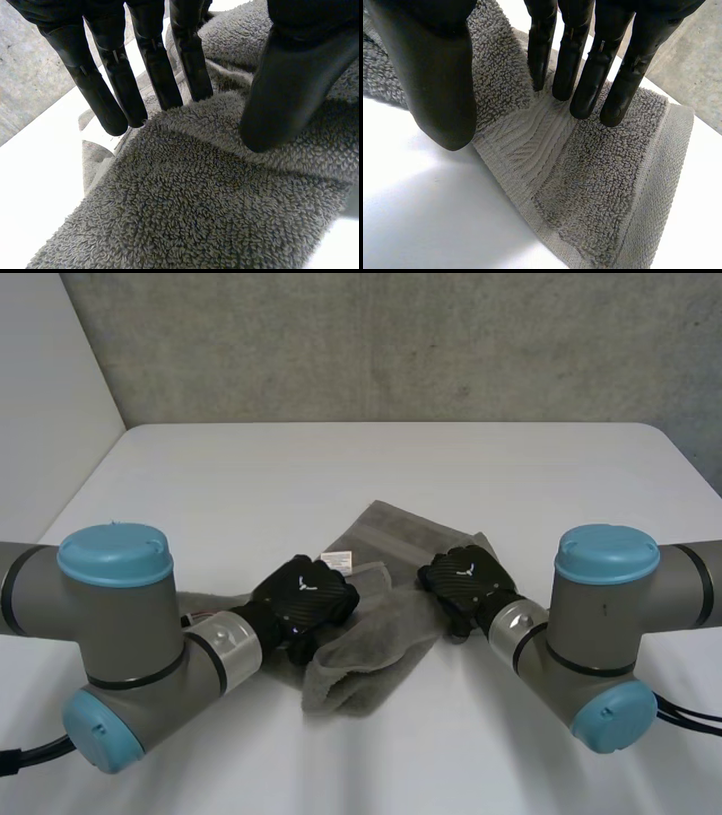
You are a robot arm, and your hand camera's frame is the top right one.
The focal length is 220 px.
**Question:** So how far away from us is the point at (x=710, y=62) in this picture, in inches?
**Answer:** 19.7 inches

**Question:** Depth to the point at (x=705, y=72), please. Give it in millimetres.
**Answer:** 509 millimetres

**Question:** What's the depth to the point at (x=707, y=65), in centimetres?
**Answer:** 50.5 centimetres

